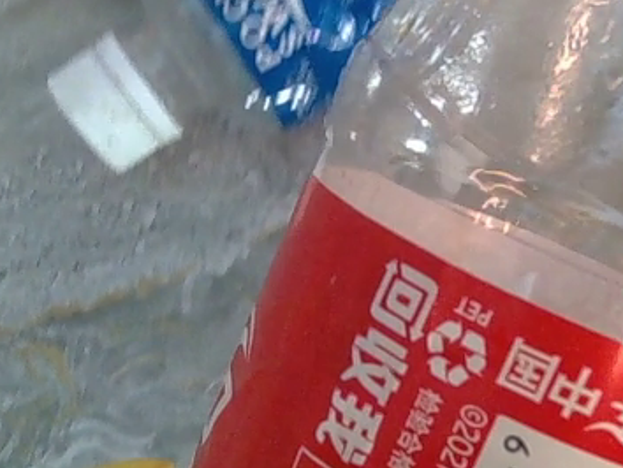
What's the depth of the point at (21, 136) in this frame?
0.224m
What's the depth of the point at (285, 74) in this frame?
0.173m
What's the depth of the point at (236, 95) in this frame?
0.181m
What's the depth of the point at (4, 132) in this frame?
0.224m
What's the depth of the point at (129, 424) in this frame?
0.204m
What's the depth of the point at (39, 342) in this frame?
0.211m
